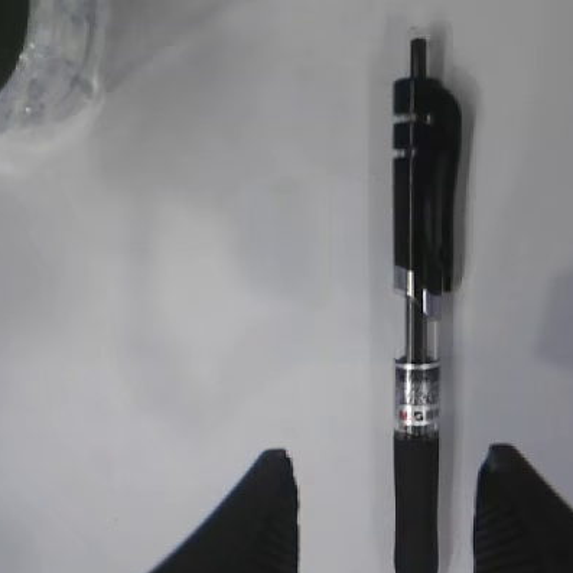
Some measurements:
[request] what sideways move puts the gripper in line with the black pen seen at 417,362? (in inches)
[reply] right by 0.4 inches
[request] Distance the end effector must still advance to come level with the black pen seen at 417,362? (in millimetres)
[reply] 53 millimetres
